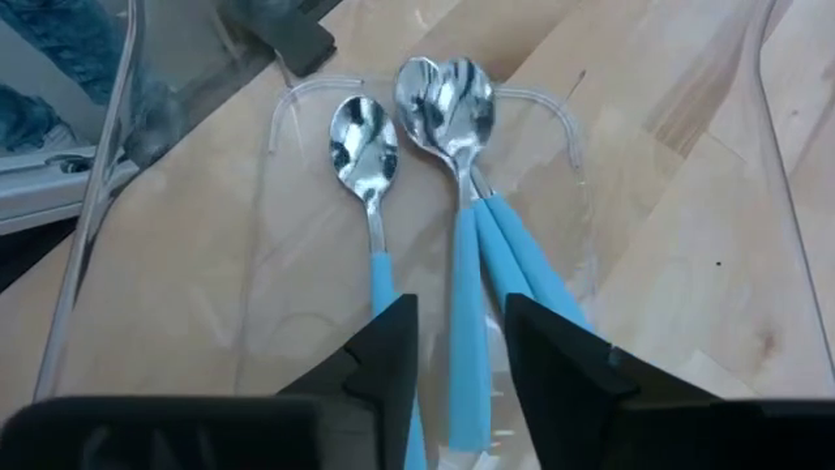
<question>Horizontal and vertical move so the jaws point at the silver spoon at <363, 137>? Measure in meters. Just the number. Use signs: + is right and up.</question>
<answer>-0.04, 0.03</answer>
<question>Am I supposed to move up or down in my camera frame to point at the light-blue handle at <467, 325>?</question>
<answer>down</answer>
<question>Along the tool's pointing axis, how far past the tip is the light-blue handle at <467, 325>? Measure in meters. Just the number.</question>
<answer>0.03</answer>
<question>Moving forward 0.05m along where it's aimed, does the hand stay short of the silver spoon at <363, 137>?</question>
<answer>yes</answer>
